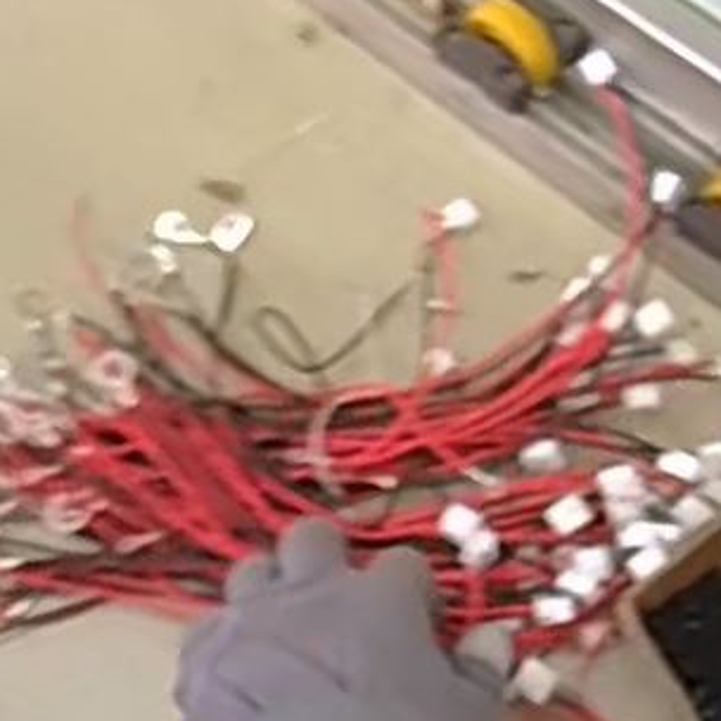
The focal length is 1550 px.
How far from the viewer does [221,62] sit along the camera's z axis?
2.642ft

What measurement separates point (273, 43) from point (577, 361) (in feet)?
0.831

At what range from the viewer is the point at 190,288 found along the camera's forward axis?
748 millimetres

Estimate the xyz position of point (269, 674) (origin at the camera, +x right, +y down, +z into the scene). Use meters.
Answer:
(-0.028, 0.098, 0.490)

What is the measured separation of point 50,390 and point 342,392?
0.426ft

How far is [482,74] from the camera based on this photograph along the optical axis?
73.1cm

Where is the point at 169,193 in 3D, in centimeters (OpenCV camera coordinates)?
(-9.3, -8.2, 77.7)

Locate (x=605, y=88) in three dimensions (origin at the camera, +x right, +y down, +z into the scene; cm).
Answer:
(11.6, -12.8, 72.2)

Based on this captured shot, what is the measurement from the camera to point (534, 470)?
0.653 meters

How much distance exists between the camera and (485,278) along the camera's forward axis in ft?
2.350

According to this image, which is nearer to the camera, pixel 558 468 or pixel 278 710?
pixel 278 710

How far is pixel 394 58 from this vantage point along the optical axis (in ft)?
2.562

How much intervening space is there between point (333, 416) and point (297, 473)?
0.030 metres

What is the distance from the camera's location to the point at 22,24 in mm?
855

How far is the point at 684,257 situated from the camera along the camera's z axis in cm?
66.8

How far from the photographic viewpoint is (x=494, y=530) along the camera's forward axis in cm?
64.1

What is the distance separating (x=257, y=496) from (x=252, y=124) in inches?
8.28

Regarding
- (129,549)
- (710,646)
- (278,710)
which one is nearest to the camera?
(278,710)

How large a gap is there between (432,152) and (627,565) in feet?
0.803

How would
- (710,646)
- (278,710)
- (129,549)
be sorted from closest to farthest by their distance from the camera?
1. (278,710)
2. (710,646)
3. (129,549)

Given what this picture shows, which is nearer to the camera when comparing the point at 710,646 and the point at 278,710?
the point at 278,710

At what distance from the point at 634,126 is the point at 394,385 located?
163 millimetres
